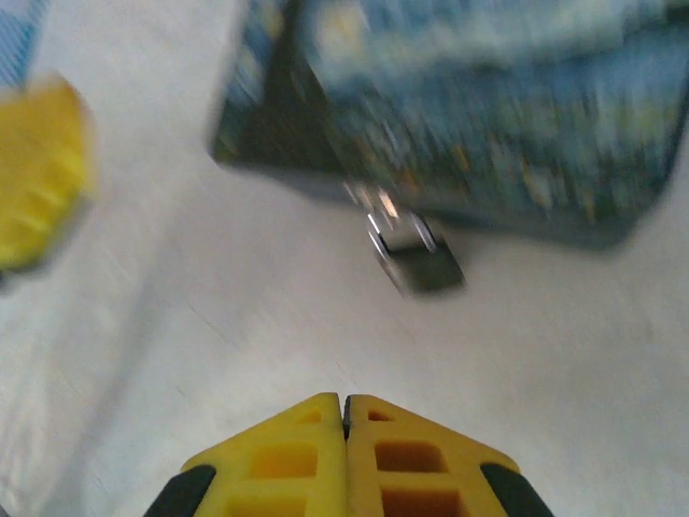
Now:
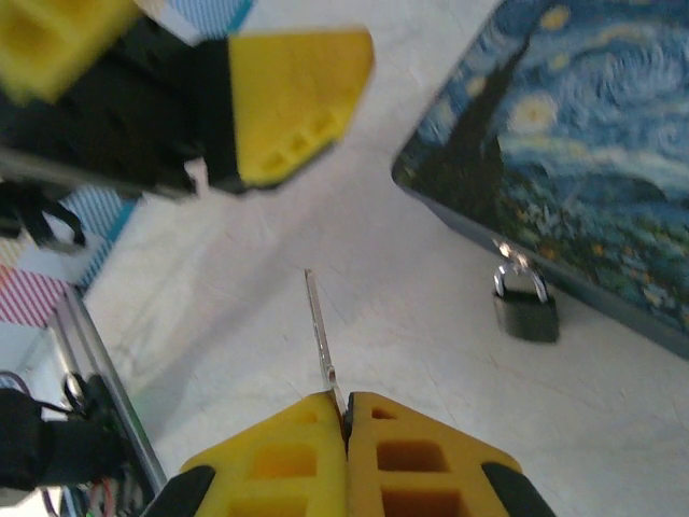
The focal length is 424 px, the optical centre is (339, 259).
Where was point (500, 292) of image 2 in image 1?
[384, 254]
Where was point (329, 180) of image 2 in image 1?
[173, 193]
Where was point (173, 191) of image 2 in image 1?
moved
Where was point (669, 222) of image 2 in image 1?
[528, 101]
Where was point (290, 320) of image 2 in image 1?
[179, 368]
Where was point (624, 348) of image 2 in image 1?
[534, 268]
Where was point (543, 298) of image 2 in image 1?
[431, 244]
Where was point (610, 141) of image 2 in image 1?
[434, 26]
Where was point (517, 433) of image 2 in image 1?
[458, 405]
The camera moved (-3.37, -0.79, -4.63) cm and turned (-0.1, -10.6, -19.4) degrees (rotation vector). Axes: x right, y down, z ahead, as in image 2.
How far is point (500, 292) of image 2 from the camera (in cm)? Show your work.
Same point in image 1: (384, 254)
Lens distortion: small
With the camera's turn undone = (384, 254) rotated by (0.1, 10.6, 19.4) degrees = (464, 282)
Parallax in x = 464 - 500 = -36 px
Pixels from centre = 464 - 339 = 125 px
Depth = (focal length * move right - pixels from centre * move ahead) / parallax = (424 * (-3.37) - 125 * (-4.63)) / (-36) = (-1428.88 - (-578.75)) / (-36) = -850.13 / (-36) = 23.6 cm
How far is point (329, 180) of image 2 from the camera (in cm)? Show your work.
Same point in image 1: (173, 193)
Lens distortion: small
With the camera's turn undone = (173, 193) rotated by (0.1, 10.6, 19.4) degrees = (286, 159)
Parallax in x = 286 - 329 = -43 px
Pixels from centre = 286 - 339 = -53 px
Depth = (focal length * move right - pixels from centre * move ahead) / parallax = (424 * (-3.37) - (-53) * (-4.63)) / (-43) = (-1428.88 - 245.39) / (-43) = -1674.27 / (-43) = 38.9 cm
